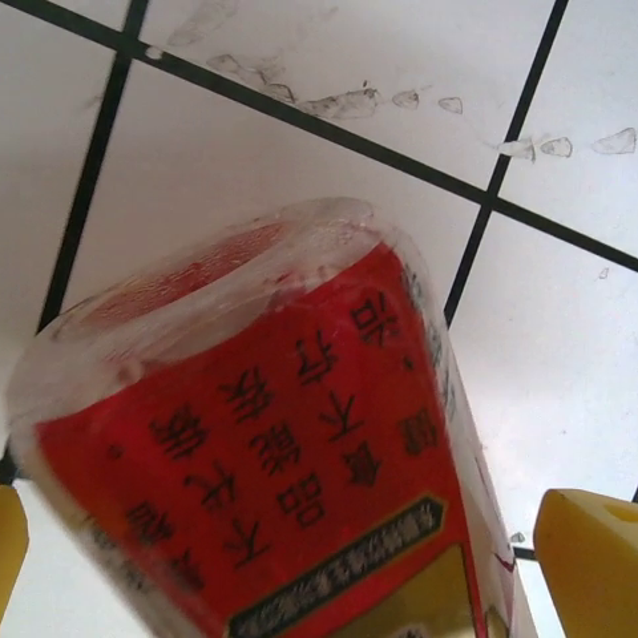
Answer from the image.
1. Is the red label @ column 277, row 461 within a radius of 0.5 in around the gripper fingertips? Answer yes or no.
no
